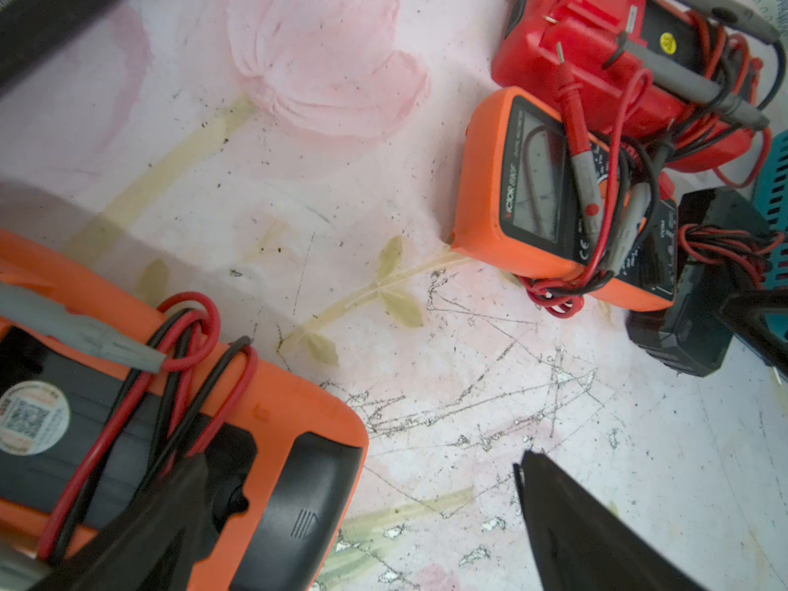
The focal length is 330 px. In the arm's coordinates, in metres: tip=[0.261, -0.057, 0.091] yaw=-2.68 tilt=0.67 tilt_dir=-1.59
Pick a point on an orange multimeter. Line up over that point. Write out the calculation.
Orange multimeter: at (520, 230)
Spot straight below the gripper: (337, 441)
Offset right in the picture: about 0.089 m
Offset up in the picture: about 0.083 m
Picture right, in the arm's axes = (cos(yaw), sin(yaw)) = (cos(-2.68), sin(-2.68)) = (-0.895, -0.445)
Picture up, in the arm's axes = (-sin(yaw), cos(yaw)) = (0.445, -0.895)
Move = offset right * picture right + offset up * picture up = 0.089 * (-0.895, -0.445) + 0.083 * (0.445, -0.895) = (-0.043, -0.114) m
New position = tip + move = (0.261, -0.057) + (-0.043, -0.114) = (0.218, -0.171) m
Length of the move = sqrt((-0.043)^2 + (-0.114)^2) = 0.122 m
Already lined up (within 0.02 m)? 0.122 >= 0.02, so no
